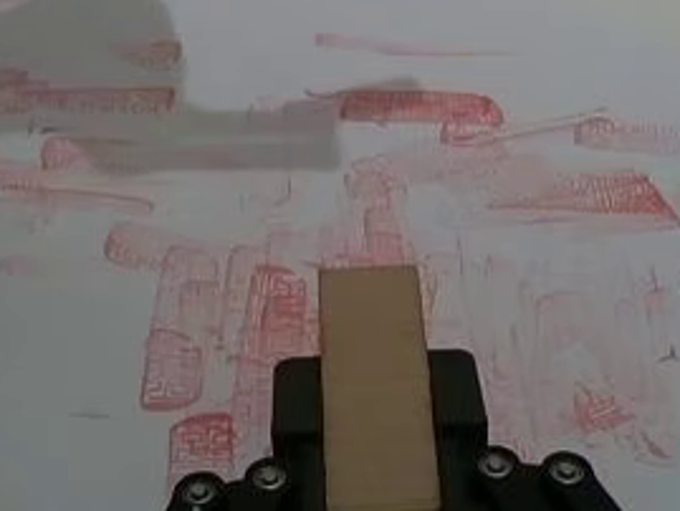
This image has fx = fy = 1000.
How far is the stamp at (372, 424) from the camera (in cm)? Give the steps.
Actual span ≈ 1.7 cm
Opposite edges: (321, 427), (432, 422)
Span in the image = √((432 − 321)² + (427 − 422)²) = 111 px
Depth = focal length × actual span / span in the image = 1000 × 1.7 / 111 = 15.3 cm
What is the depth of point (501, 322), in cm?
20.7
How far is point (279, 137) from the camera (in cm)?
24.5
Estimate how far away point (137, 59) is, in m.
0.27
